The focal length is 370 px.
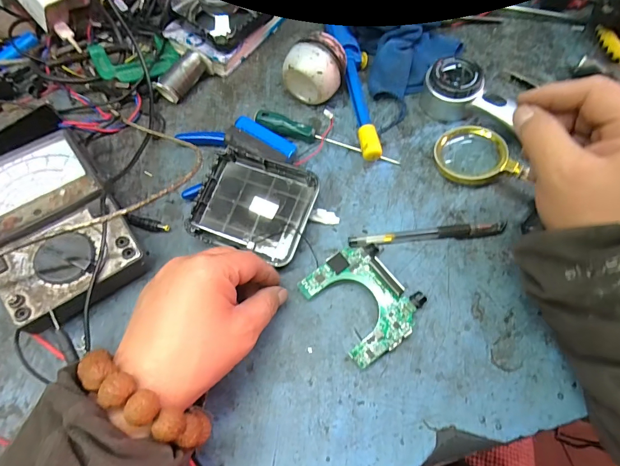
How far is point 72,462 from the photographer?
19.6 centimetres

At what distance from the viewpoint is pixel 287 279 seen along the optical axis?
346mm

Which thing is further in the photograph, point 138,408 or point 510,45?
point 510,45

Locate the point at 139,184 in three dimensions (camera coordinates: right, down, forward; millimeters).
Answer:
(-183, -52, 400)

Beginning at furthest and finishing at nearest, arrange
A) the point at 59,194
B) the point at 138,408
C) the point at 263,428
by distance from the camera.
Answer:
the point at 59,194, the point at 263,428, the point at 138,408

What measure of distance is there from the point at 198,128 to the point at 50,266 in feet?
0.68

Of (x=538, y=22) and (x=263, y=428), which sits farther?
(x=538, y=22)

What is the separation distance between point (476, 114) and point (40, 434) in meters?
0.46

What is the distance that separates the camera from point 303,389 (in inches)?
11.97

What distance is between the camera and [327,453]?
0.28 metres

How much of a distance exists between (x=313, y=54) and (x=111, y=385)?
0.34 meters

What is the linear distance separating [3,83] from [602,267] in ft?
2.01

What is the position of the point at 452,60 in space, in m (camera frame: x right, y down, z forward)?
(0.150, -0.180, 0.393)

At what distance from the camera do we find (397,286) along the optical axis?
0.32 meters

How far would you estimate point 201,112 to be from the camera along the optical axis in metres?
0.44

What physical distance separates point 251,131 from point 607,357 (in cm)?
34.7

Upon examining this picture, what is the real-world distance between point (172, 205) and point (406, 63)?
1.021 feet

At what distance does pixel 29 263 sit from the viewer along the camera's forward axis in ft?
1.04

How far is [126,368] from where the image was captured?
228mm

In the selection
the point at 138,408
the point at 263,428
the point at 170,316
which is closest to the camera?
the point at 138,408

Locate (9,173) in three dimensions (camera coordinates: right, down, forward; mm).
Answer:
(-282, -56, 351)

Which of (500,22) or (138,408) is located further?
(500,22)

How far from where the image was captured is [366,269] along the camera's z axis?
332 millimetres
